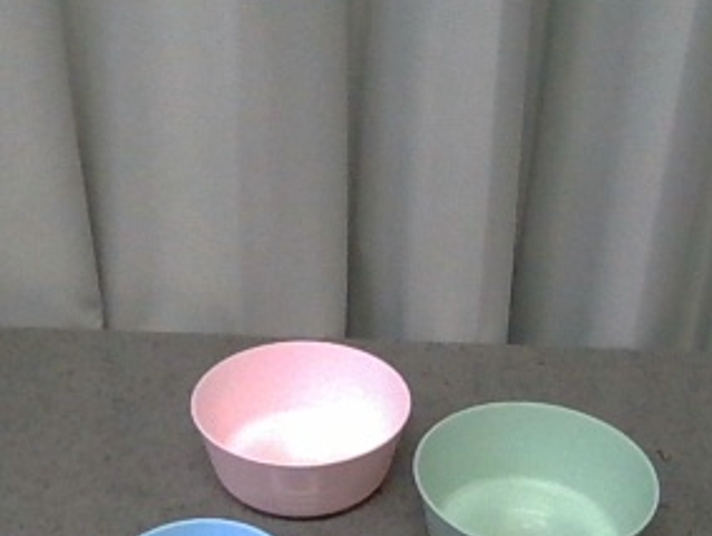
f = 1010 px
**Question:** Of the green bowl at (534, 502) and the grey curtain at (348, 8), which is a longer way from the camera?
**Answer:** the grey curtain

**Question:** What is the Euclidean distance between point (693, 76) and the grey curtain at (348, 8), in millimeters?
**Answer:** around 214 millimeters

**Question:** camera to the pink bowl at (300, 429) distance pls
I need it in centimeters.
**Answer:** around 59.7 centimeters

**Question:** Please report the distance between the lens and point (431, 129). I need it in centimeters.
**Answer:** around 64.5 centimeters

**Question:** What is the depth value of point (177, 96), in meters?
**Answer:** around 0.630 meters

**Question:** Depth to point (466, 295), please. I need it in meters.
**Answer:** around 0.696 meters

